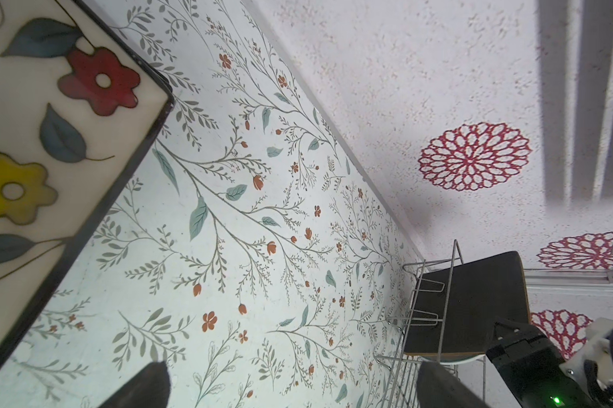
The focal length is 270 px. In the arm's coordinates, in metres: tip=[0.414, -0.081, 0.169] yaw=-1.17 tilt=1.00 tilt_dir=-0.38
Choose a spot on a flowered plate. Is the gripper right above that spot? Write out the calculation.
Flowered plate: pixel (54, 107)
Spot straight below the gripper: (127, 323)
Gap right in the image ≈ -0.060 m
Gap up in the image ≈ 0.124 m
Image right, in the arm's axes = (cos(yaw), sin(yaw)) = (cos(-1.17), sin(-1.17)) = (0.390, -0.921)
Image up, in the arm's axes = (-sin(yaw), cos(yaw)) = (0.921, 0.390)
Move = gap right * image right + gap up * image up = -0.060 * (0.390, -0.921) + 0.124 * (0.921, 0.390) = (0.091, 0.104) m
New position = tip + move = (0.414, -0.081) + (0.091, 0.104) = (0.505, 0.023) m
Distance to move = sqrt(0.091^2 + 0.104^2) = 0.138 m
Lined up (within 0.02 m)? 0.138 >= 0.02, so no
